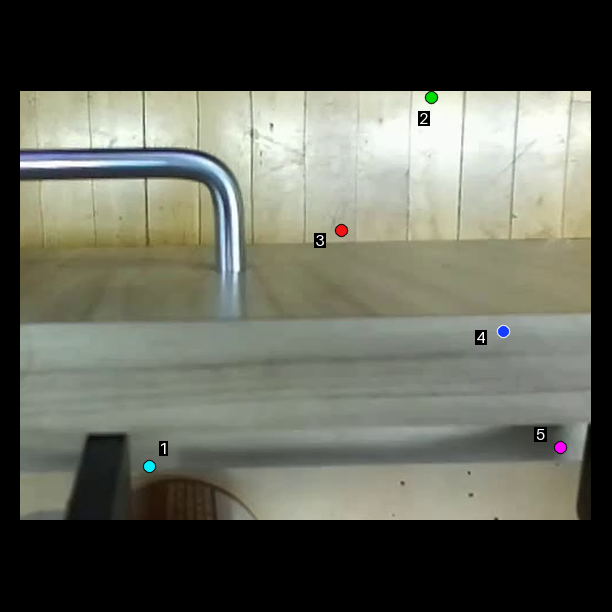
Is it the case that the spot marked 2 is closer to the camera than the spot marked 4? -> No
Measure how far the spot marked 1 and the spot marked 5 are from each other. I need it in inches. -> Approx. 3.0 in
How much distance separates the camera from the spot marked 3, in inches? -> Approx. 39.5 in
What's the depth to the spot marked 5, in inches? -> Approx. 6.3 in
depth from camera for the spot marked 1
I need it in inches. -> Approx. 5.8 in
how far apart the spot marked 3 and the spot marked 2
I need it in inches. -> Approx. 6.9 in
